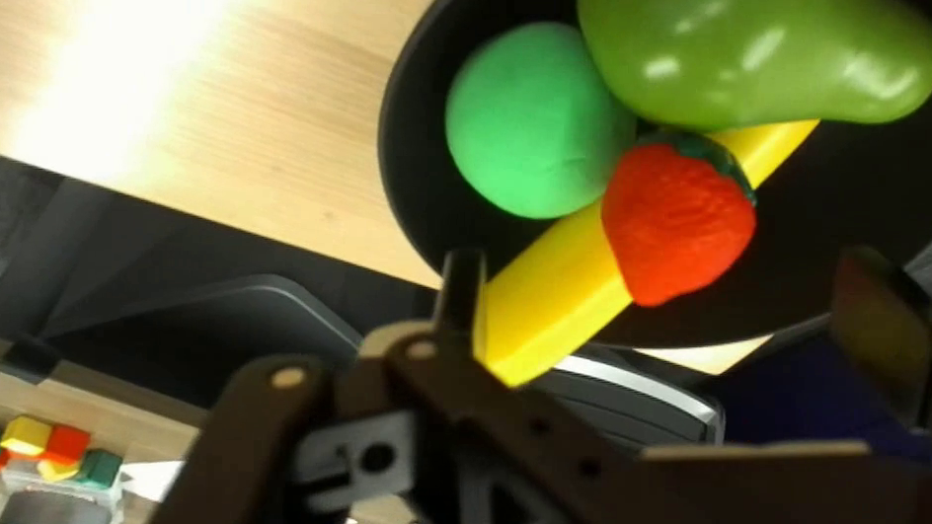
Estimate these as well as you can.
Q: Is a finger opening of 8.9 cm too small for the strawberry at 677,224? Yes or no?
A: No
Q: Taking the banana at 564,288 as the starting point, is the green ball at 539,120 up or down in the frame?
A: Up
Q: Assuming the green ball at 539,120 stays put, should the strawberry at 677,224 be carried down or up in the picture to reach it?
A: Up
